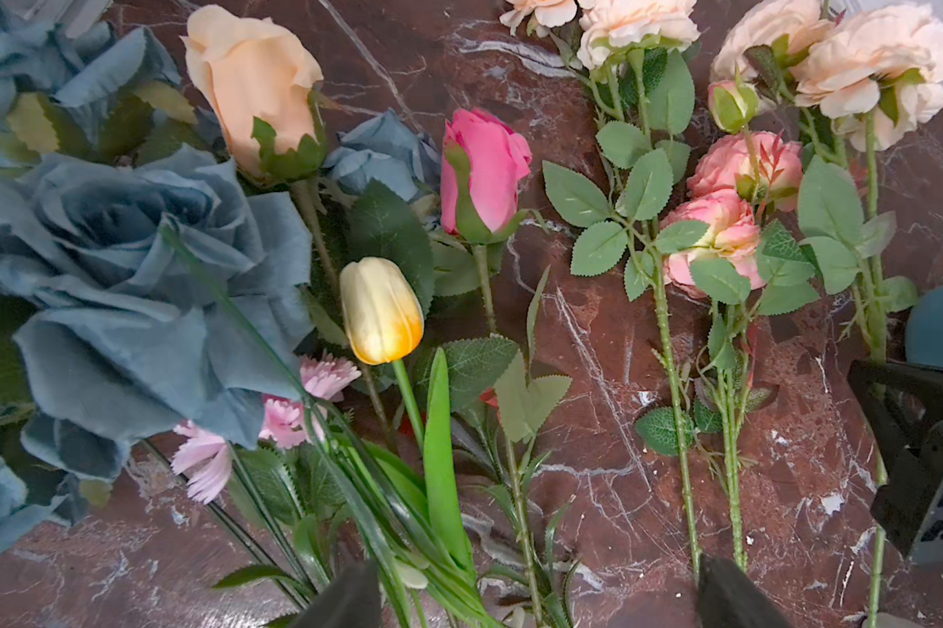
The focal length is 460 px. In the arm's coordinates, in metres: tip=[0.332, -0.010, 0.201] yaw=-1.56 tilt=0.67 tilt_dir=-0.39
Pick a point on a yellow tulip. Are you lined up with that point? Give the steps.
Yellow tulip: at (379, 305)
Spot straight below the gripper: (458, 473)
Gap right in the picture ≈ -0.038 m
Gap up in the picture ≈ 0.070 m
Picture right, in the arm's axes = (cos(yaw), sin(yaw)) = (cos(-1.56), sin(-1.56)) = (0.011, -1.000)
Picture up, in the arm's axes = (-sin(yaw), cos(yaw)) = (1.000, 0.011)
Move = gap right × picture right + gap up × picture up = -0.038 × (0.011, -1.000) + 0.070 × (1.000, 0.011) = (0.070, 0.039) m
Goal = tip + move = (0.332, -0.010) + (0.070, 0.039) = (0.402, 0.029) m
Length of the move = √(0.070² + 0.039²) = 0.080 m
Lined up (within 0.02 m)? 0.080 ≥ 0.02, so no
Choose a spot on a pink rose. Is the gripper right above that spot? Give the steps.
Pink rose: at (499, 153)
Spot straight below the gripper: (458, 473)
Gap right in the picture ≈ 0.012 m
Gap up in the picture ≈ 0.139 m
Picture right, in the arm's axes = (cos(yaw), sin(yaw)) = (cos(-1.56), sin(-1.56)) = (0.011, -1.000)
Picture up, in the arm's axes = (-sin(yaw), cos(yaw)) = (1.000, 0.011)
Move = gap right × picture right + gap up × picture up = 0.012 × (0.011, -1.000) + 0.139 × (1.000, 0.011) = (0.139, -0.010) m
Goal = tip + move = (0.332, -0.010) + (0.139, -0.010) = (0.471, -0.020) m
Length of the move = √(0.139² + (-0.010)²) = 0.139 m
Lined up (within 0.02 m)? 0.139 ≥ 0.02, so no
